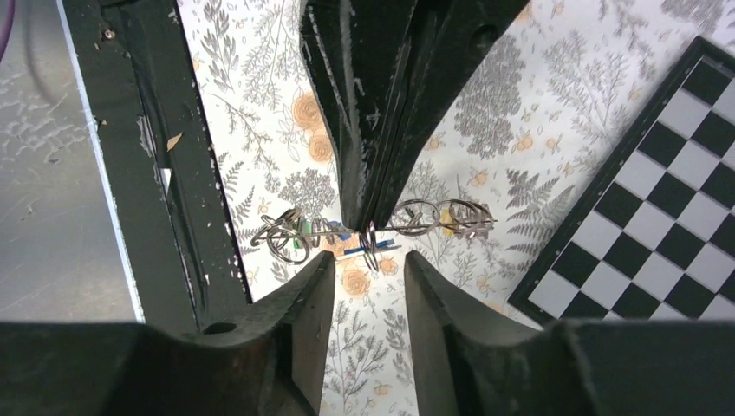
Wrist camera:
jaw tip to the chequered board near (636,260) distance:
33.8cm
